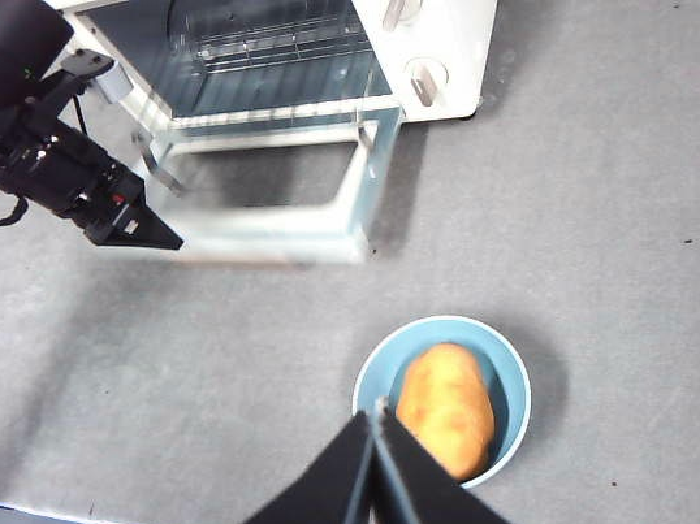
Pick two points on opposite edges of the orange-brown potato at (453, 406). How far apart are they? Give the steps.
Real size ≈ 7.4 cm
Opposite edges: (412, 362), (488, 444)
Size in the image = √((488 - 412)² + (444 - 362)²) = 112 px
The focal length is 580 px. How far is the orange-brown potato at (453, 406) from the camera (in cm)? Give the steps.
Distance = focal length · real size / size in the image = 580 · 7.4 / 112 = 38.3 cm
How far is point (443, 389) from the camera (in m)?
0.382
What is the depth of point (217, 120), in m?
0.605
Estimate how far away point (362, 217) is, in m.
0.503
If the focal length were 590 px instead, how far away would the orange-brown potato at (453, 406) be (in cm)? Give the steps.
Distance = focal length · real size / size in the image = 590 · 7.4 / 112 = 39.0 cm
